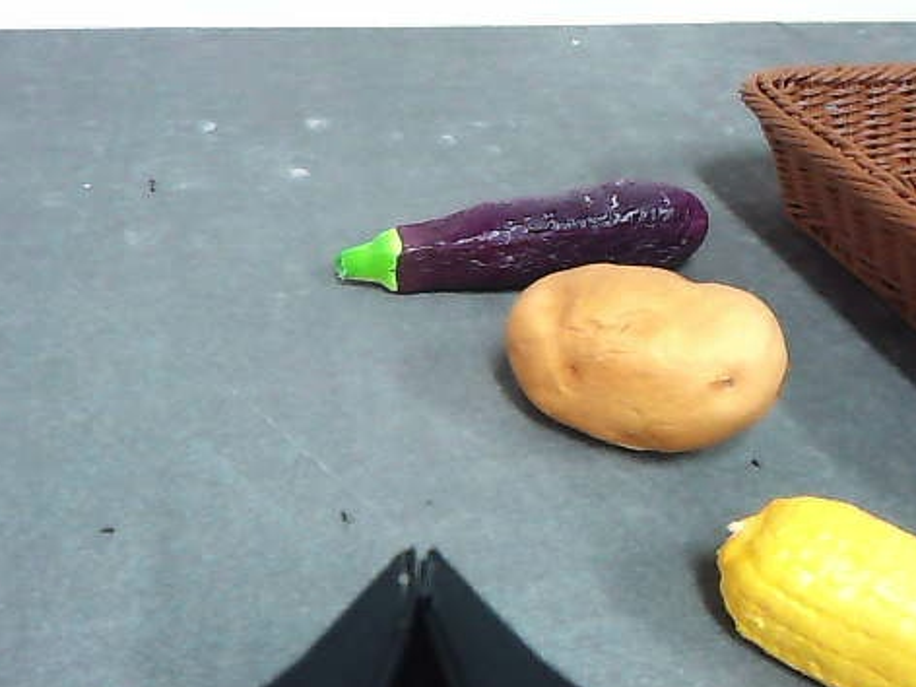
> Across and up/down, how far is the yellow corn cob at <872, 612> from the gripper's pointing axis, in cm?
right 11.3 cm, down 5.5 cm
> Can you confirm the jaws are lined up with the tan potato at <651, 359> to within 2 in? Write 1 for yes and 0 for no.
0
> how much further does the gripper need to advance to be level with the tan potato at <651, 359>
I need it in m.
0.151 m
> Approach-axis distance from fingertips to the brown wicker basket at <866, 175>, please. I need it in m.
0.257 m
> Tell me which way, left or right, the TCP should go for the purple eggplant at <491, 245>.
right
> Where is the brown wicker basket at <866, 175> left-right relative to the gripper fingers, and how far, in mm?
right 183 mm
